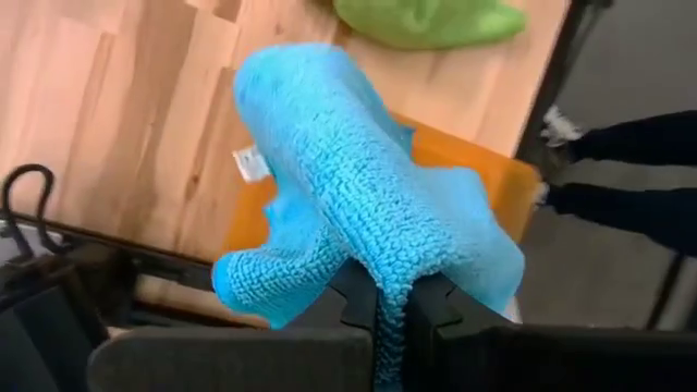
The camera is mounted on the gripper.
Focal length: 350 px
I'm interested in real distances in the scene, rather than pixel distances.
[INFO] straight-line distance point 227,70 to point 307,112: 0.274 m
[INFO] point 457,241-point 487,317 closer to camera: Point 487,317
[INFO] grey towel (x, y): Not in the image
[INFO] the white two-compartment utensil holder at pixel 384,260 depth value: White two-compartment utensil holder not found
